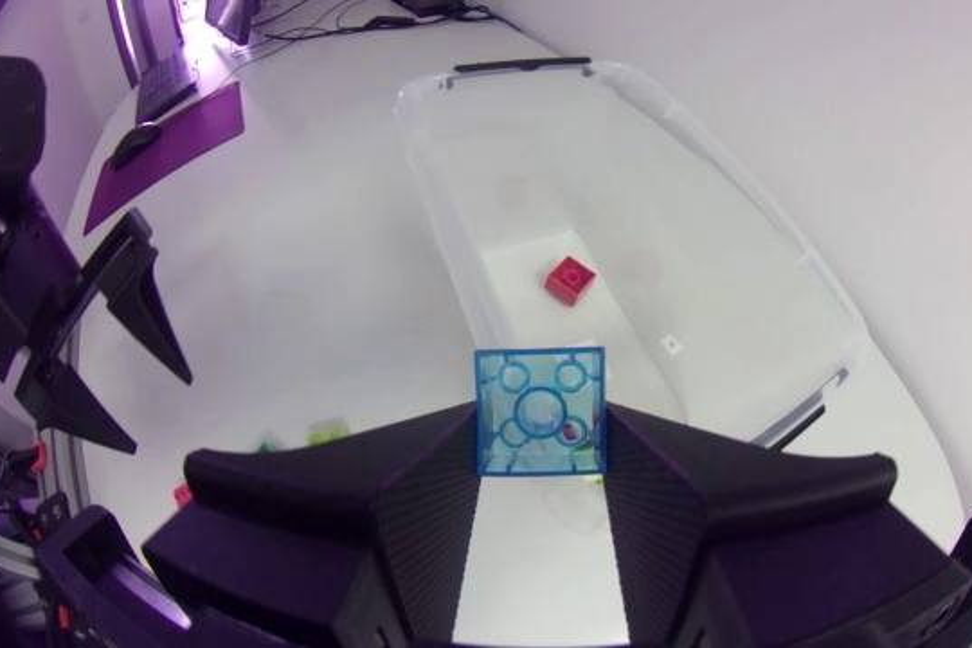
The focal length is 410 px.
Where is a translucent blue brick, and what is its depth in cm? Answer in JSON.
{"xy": [540, 416], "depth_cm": 9.8}
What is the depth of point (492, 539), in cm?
25.4
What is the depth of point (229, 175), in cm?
40.5
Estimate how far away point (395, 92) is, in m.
0.535
